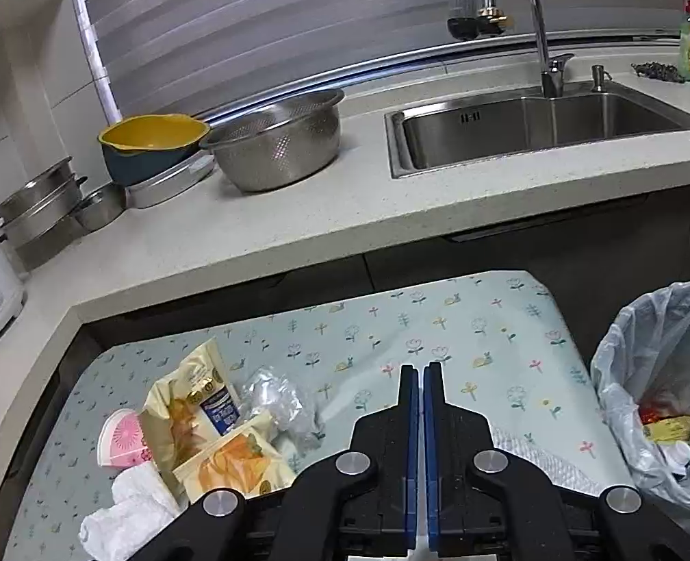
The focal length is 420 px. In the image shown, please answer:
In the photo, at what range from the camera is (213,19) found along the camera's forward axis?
0.89m

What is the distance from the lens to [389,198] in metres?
0.55

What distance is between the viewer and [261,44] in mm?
933

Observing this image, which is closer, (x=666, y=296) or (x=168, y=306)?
(x=666, y=296)

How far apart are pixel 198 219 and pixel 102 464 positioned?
1.504ft

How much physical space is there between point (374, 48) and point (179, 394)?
2.974 feet

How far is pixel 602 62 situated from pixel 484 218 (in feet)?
2.49

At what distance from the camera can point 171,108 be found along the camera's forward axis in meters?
1.03

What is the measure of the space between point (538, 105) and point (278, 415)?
0.87 m

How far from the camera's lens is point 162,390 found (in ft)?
1.15

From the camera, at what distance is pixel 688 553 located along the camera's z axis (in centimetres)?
4.1

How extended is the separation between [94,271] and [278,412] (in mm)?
567

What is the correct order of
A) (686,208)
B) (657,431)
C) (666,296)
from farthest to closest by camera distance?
(686,208)
(657,431)
(666,296)

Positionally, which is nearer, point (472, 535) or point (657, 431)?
point (472, 535)

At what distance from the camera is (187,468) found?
12.29 inches

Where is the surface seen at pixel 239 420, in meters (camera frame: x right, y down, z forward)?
(-0.104, 0.131, 0.382)

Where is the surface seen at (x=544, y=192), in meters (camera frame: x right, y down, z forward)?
(0.242, -0.110, 0.471)

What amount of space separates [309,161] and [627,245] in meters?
0.52

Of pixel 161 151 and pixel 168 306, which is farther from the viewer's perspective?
pixel 161 151

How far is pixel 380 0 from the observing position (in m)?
0.86

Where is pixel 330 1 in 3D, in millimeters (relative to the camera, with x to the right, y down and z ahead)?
(-63, -667, 868)

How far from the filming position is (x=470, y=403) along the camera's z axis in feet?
1.10

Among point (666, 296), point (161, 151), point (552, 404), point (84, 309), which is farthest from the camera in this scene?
point (161, 151)
